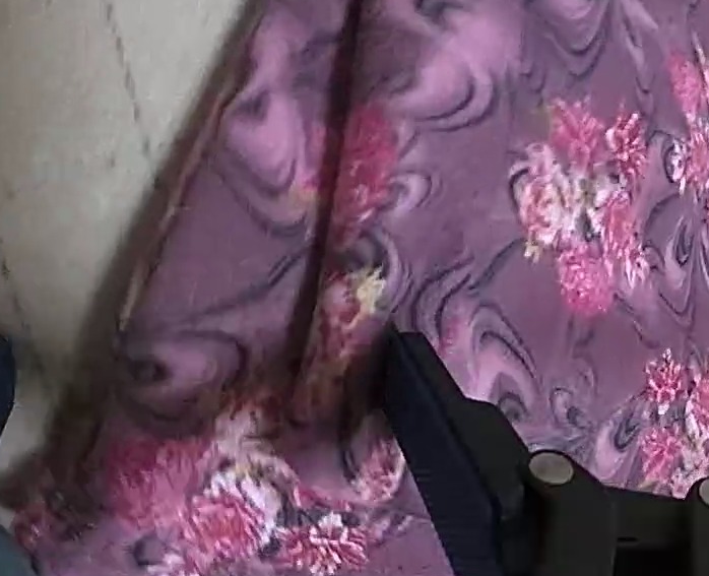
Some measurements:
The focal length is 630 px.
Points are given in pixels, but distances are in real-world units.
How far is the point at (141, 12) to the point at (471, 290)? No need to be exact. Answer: Roughly 0.09 m.
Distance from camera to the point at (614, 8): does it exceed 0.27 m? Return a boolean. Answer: False
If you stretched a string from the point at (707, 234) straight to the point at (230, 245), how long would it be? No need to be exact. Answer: My estimate is 0.16 m.
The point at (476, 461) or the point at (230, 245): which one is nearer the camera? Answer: The point at (476, 461) is closer to the camera.
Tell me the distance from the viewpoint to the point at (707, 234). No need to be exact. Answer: Maybe 0.18 m.
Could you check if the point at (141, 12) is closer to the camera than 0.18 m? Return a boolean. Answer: True
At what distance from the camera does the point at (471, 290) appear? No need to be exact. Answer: It's 0.13 m away.
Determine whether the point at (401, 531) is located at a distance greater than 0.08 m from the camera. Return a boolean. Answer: True
